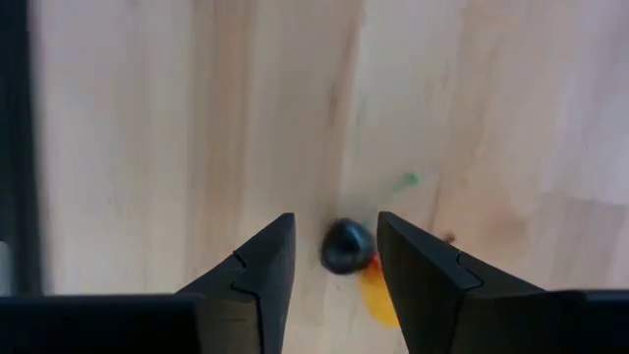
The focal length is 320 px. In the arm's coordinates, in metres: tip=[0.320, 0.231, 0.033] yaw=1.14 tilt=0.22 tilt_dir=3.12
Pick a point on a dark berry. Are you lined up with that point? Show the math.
Dark berry: pixel (346, 246)
Where the gripper would land: (342, 203)
Offset right in the picture ≈ 0.002 m
Offset up in the picture ≈ -0.017 m
Picture right, in the arm's axes = (cos(yaw), sin(yaw)) = (cos(1.14), sin(1.14)) = (0.418, 0.909)
Picture up, in the arm's axes = (-sin(yaw), cos(yaw)) = (-0.909, 0.418)
Move = offset right * picture right + offset up * picture up = 0.002 * (0.418, 0.909) + (-0.017) * (-0.909, 0.418) = (0.016, -0.005) m
New position = tip + move = (0.320, 0.231) + (0.016, -0.005) = (0.336, 0.226) m
Distance to move = sqrt(0.016^2 + (-0.005)^2) = 0.017 m
Lined up (within 0.02 m)? 0.017 < 0.02, so yes
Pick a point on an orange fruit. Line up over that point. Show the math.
Orange fruit: pixel (378, 293)
Where the gripper would land: (342, 203)
Offset right in the picture ≈ 0.019 m
Offset up in the picture ≈ -0.043 m
Picture right, in the arm's axes = (cos(yaw), sin(yaw)) = (cos(1.14), sin(1.14)) = (0.418, 0.909)
Picture up, in the arm's axes = (-sin(yaw), cos(yaw)) = (-0.909, 0.418)
Move = offset right * picture right + offset up * picture up = 0.019 * (0.418, 0.909) + (-0.043) * (-0.909, 0.418) = (0.047, -0.001) m
New position = tip + move = (0.320, 0.231) + (0.047, -0.001) = (0.367, 0.230) m
Distance to move = sqrt(0.047^2 + (-0.001)^2) = 0.047 m
Lined up before moving (within 0.02 m)? 0.047 >= 0.02, so no
